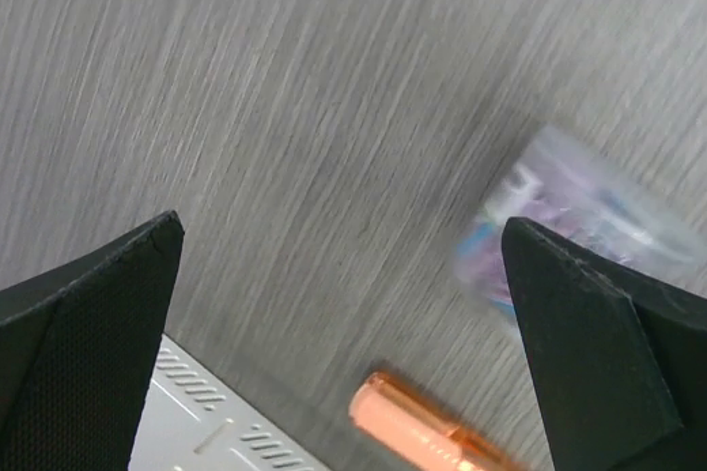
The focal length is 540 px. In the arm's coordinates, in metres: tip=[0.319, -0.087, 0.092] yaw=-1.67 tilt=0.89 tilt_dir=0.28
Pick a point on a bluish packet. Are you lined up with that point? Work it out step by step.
Bluish packet: pixel (581, 228)
Spot straight below the gripper: (428, 192)
Gap right in the picture ≈ 0.058 m
Gap up in the picture ≈ -0.010 m
Picture right, in the arm's axes = (cos(yaw), sin(yaw)) = (cos(-1.67), sin(-1.67)) = (-0.099, -0.995)
Picture up, in the arm's axes = (-sin(yaw), cos(yaw)) = (0.995, -0.099)
Move = gap right × picture right + gap up × picture up = 0.058 × (-0.099, -0.995) + (-0.010) × (0.995, -0.099) = (-0.016, -0.057) m
Goal = tip + move = (0.319, -0.087) + (-0.016, -0.057) = (0.303, -0.144) m
Length of the move = √((-0.016)² + (-0.057)²) = 0.059 m
Lined up (within 0.02 m)? 0.059 ≥ 0.02, so no
